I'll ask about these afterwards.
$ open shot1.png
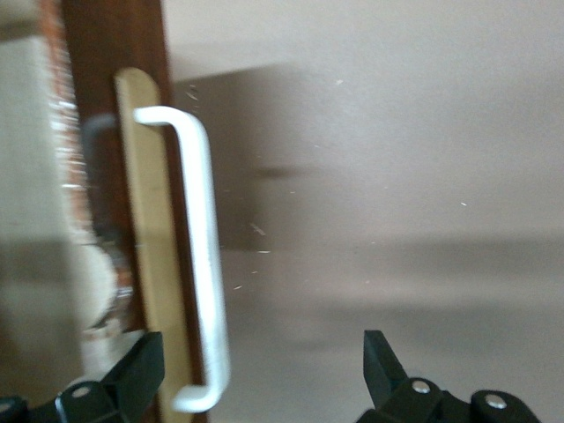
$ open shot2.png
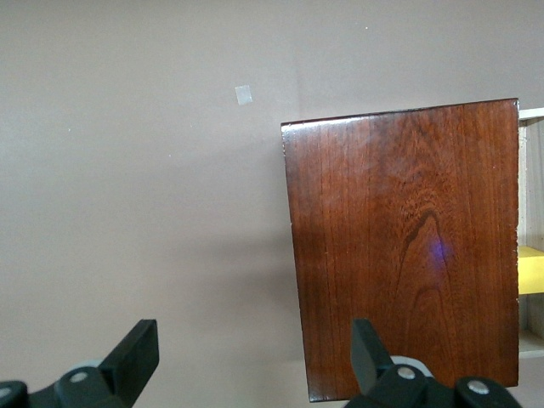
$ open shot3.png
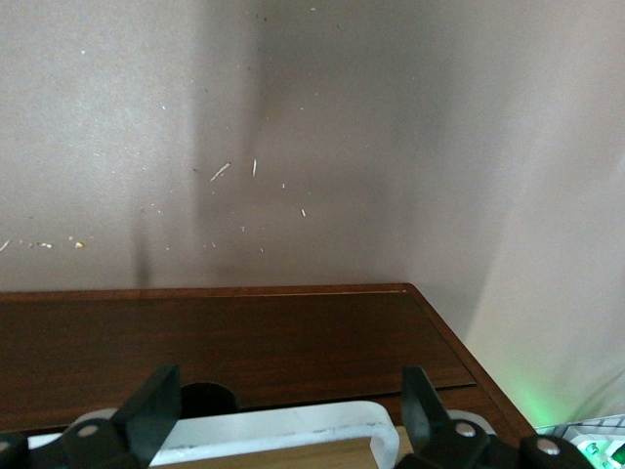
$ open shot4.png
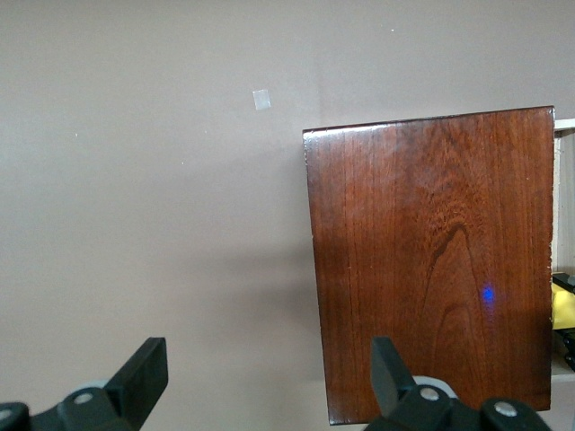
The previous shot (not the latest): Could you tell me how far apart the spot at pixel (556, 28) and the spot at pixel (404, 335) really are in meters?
0.238 m
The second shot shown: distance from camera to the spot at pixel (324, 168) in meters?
0.365 m
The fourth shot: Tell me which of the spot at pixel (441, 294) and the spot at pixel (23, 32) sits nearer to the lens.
the spot at pixel (441, 294)
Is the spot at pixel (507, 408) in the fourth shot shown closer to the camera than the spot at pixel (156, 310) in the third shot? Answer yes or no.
yes
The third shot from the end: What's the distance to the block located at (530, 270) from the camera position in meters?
0.404 m
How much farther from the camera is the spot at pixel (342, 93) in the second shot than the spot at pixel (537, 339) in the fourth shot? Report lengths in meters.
0.167 m
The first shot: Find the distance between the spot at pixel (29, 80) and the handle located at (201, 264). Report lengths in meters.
0.148 m
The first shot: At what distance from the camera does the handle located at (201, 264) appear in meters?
0.179 m
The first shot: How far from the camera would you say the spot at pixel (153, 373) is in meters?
0.142 m
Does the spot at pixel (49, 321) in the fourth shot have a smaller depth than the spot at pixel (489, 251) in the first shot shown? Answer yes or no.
no
